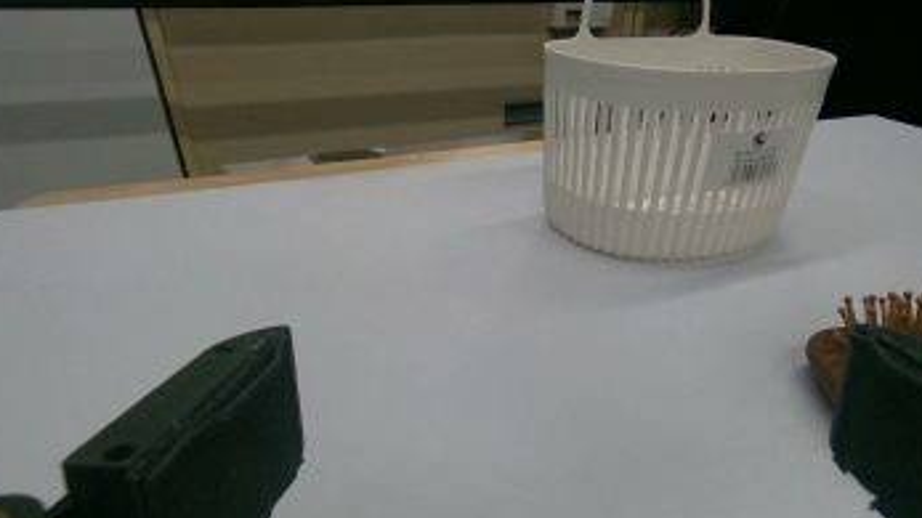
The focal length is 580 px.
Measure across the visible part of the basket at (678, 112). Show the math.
Physical size ≈ 13.7 cm
Opposite edges: (546, 111), (795, 170)
Size in the image = sqrt((795 - 546)^2 + (170 - 111)^2) = 256 px
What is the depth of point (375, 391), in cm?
21.8
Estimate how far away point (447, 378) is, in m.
0.226
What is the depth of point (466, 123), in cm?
153.0
